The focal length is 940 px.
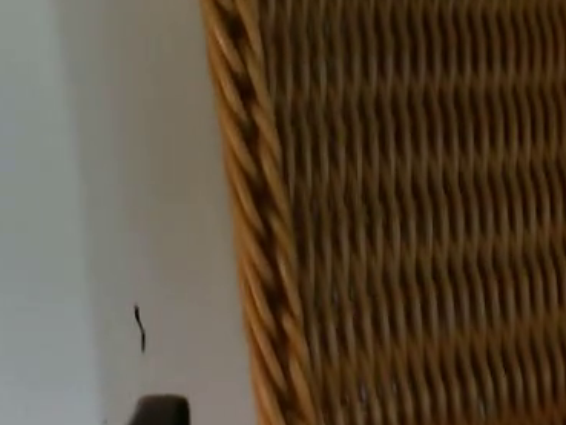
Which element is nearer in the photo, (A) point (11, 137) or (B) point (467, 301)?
(A) point (11, 137)

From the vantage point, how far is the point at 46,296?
0.26 metres

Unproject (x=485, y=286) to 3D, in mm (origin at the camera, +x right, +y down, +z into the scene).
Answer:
(62, 23, 296)

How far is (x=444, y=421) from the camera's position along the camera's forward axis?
28.5cm

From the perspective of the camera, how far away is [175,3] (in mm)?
283

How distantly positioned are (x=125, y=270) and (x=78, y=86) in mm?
55

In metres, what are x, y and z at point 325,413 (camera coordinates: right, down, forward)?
(0.012, 0.057, 0.271)

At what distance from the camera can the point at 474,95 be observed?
0.986 ft

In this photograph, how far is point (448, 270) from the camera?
0.962 ft

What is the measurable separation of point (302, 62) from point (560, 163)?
9.3cm

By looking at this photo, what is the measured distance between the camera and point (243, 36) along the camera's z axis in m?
0.22

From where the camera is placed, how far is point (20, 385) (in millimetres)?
255

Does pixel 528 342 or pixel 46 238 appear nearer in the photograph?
pixel 46 238

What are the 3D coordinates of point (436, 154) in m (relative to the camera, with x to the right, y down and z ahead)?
(0.047, -0.018, 0.292)

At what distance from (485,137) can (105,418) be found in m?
0.14

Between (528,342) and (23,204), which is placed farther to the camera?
(528,342)

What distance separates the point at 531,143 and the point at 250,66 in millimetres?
122

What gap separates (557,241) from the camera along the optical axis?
1.005 ft

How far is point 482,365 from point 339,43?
107 millimetres

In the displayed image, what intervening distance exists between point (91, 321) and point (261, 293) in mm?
71

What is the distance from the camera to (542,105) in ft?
1.02
